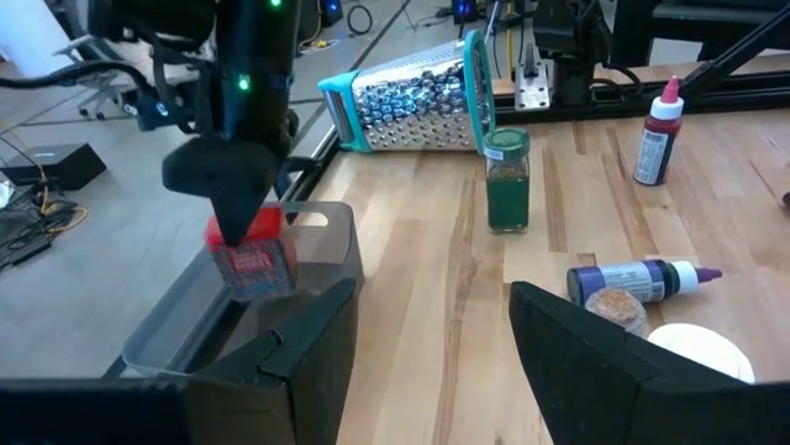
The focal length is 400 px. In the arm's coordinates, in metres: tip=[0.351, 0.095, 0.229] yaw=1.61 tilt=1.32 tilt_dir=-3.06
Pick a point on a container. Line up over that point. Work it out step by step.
Container: at (199, 325)
Going straight down, the gripper lands: below the picture
Error right in the picture ≈ -0.234 m
Error up in the picture ≈ 0.176 m
Picture right, in the arm's axes = (cos(yaw), sin(yaw)) = (cos(1.61), sin(1.61)) = (-0.039, 0.999)
Picture up, in the arm's axes = (-sin(yaw), cos(yaw)) = (-0.999, -0.039)
Move = error right × picture right + error up × picture up = -0.234 × (-0.039, 0.999) + 0.176 × (-0.999, -0.039) = (-0.167, -0.241) m
New position = tip + move = (0.351, 0.095) + (-0.167, -0.241) = (0.184, -0.146) m
Length of the move = √((-0.167)² + (-0.241)²) = 0.293 m
Lined up already (within 0.02 m)? 0.293 ≥ 0.02, so no
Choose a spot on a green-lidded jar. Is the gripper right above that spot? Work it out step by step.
Green-lidded jar: at (506, 142)
Going straight down, the gripper lands: below the picture
Error right in the picture ≈ 0.078 m
Error up in the picture ≈ 0.280 m
Picture right, in the arm's axes = (cos(yaw), sin(yaw)) = (cos(1.61), sin(1.61)) = (-0.039, 0.999)
Picture up, in the arm's axes = (-sin(yaw), cos(yaw)) = (-0.999, -0.039)
Move = error right × picture right + error up × picture up = 0.078 × (-0.039, 0.999) + 0.280 × (-0.999, -0.039) = (-0.283, 0.067) m
New position = tip + move = (0.351, 0.095) + (-0.283, 0.067) = (0.068, 0.162) m
Length of the move = √((-0.283)² + 0.067²) = 0.291 m
Lined up (within 0.02 m)? 0.291 ≥ 0.02, so no
